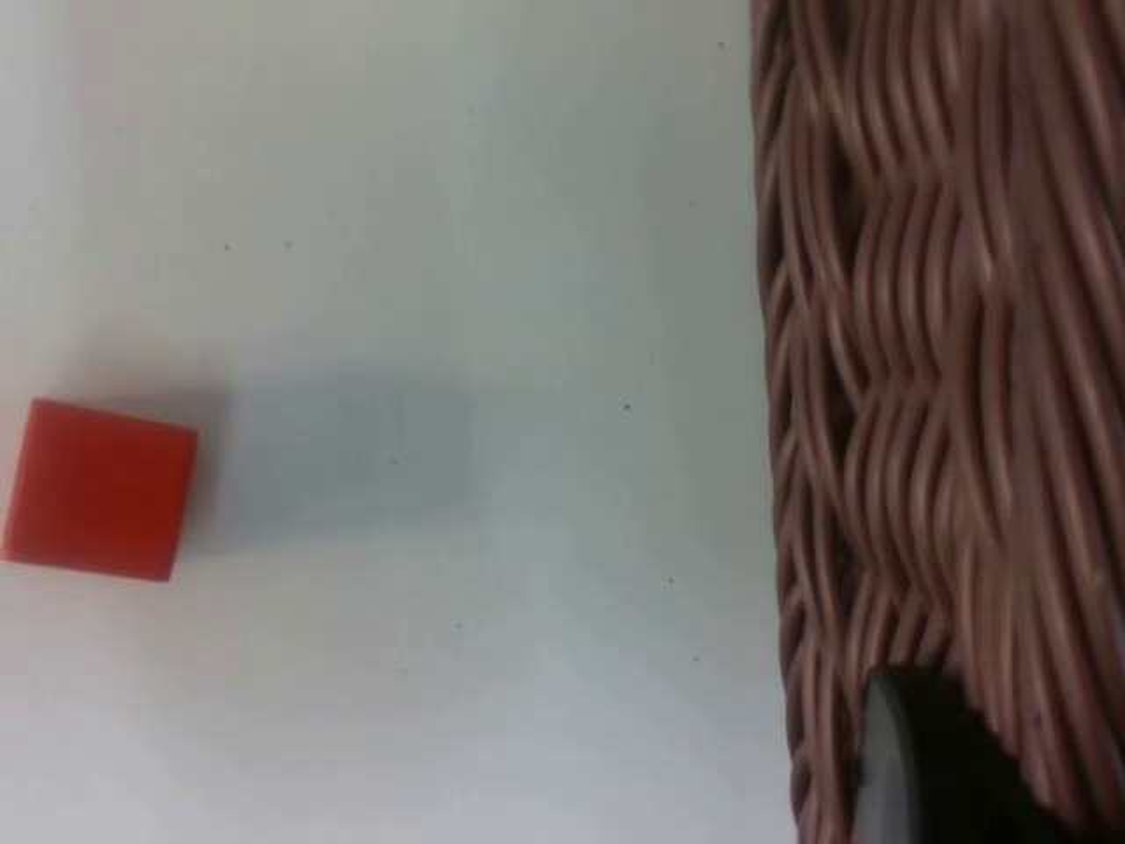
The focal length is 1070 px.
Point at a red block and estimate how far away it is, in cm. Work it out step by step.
Location: (99, 487)
Edge pixels: (85, 570), (116, 413)
Size in the image = √((116 - 85)² + (570 - 413)²) = 160 px
True size ≈ 3.0 cm
Depth = focal length × true size / size in the image = 1070 × 3.0 / 160 = 20.1 cm
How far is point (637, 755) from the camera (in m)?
0.28
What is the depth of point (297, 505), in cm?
24.6
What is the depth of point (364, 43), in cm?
25.7
